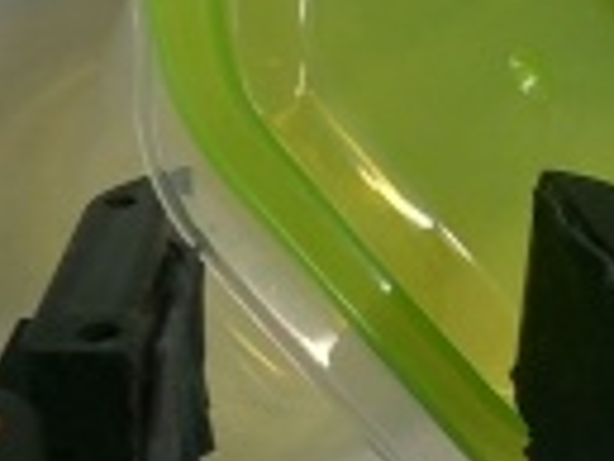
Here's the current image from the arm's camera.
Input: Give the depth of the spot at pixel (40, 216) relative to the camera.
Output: It's about 15.4 cm away.
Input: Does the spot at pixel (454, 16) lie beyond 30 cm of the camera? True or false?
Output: false
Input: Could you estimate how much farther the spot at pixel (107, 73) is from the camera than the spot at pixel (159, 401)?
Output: 9.4 cm, approximately.
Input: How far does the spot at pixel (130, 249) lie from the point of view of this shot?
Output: It's about 9.1 cm away.
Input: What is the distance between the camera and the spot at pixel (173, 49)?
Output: Roughly 9.2 cm.
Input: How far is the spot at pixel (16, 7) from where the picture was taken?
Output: 17.2 cm or so.
